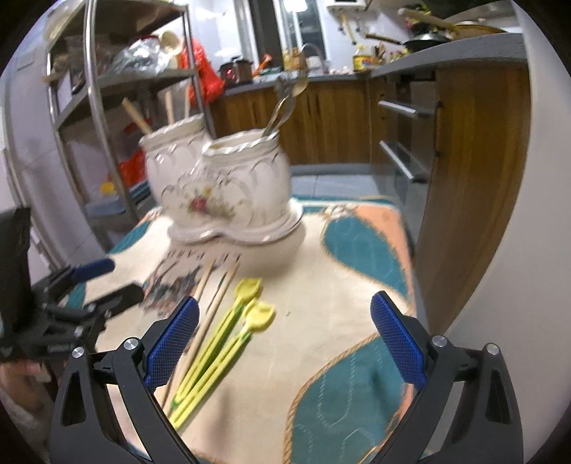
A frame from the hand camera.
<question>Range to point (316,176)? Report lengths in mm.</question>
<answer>about 1672 mm</answer>
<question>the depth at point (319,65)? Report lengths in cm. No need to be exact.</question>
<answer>about 149 cm</answer>
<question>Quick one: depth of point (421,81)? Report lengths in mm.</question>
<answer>about 433 mm</answer>
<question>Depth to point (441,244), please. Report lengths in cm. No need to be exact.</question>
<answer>about 47 cm</answer>
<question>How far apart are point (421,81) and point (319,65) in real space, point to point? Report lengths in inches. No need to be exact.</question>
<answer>about 58 in</answer>
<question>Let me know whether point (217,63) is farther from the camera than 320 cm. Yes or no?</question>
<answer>no</answer>
